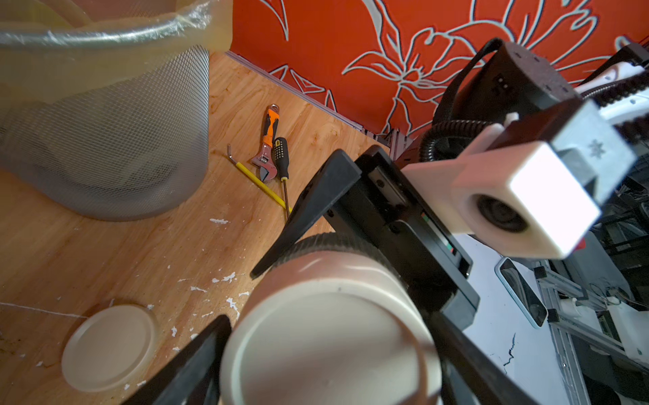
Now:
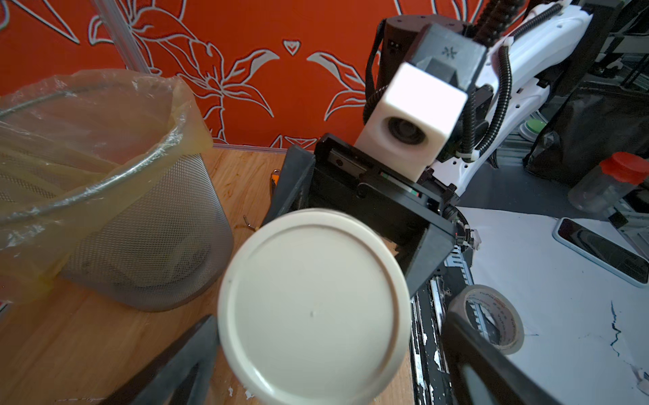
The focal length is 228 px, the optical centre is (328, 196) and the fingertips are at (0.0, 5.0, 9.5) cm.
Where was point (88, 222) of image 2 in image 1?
[38, 85]
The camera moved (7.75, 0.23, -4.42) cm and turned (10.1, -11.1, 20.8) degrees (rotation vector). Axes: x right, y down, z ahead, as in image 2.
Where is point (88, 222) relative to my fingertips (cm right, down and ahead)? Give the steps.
Same point in image 1: (38, 85)
Lens distortion: small
With the camera's turn undone = (38, 85) rotated by (-10.1, 11.1, -20.8) degrees = (128, 224)
Disparity in x = 128 - 88 = 40 px
Pixels from centre = 128 - 328 = -200 px
Depth = (focal length * move right - pixels from centre * move ahead) / disparity = (228 * 7.75 - (-200) * (-4.42)) / 40 = (1767 - 884) / 40 = 883 / 40 = 22.1 cm
Right of the camera = (x - centre x) * depth / focal length = (88 - 328) * 22.1 / 228 = -23.3 cm
Down from the camera = (y - centre y) * depth / focal length = (222 - 196) * 22.1 / 228 = 2.5 cm
Offset = (right, down, depth) - fingertips = (-23.3, 2.5, 22.1) - (0.0, 5.0, 9.5) = (-23.3, -2.5, 12.6) cm
Would the fingertips close on that exact spot? no
